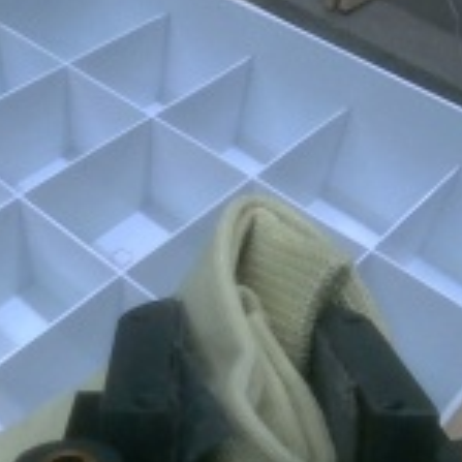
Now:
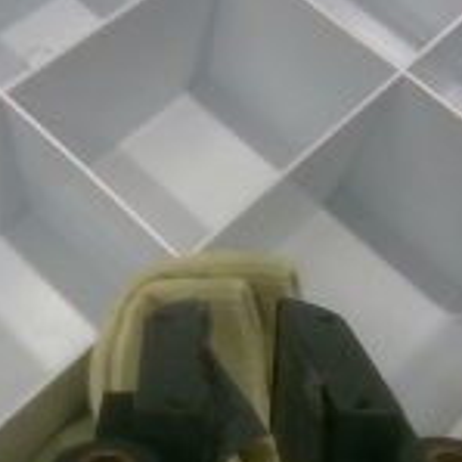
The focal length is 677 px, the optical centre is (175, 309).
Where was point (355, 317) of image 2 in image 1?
hidden
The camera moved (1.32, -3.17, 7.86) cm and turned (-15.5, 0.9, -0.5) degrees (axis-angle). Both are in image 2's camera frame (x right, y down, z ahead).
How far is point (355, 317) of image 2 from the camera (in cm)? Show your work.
Match in image 1: hidden, so can't triangulate
Depth by eye ≈ 20.5 cm
